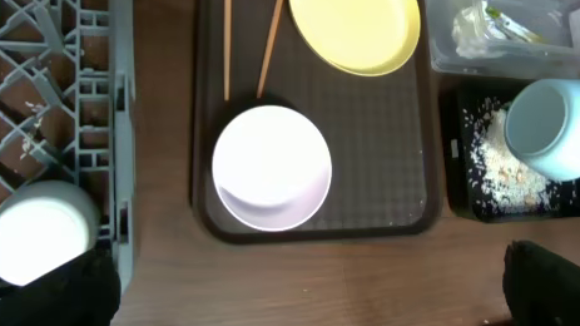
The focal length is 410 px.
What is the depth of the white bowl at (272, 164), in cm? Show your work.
Real size ≈ 12.0 cm
Edge pixels: (271, 105), (271, 230)
Size in the image = 230 − 105 = 125 px
Distance from the camera = focal length × real size / size in the image = 410 × 12.0 / 125 = 39.4 cm
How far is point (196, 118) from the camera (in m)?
0.418
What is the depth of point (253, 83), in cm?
44.9
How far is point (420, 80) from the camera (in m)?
0.541
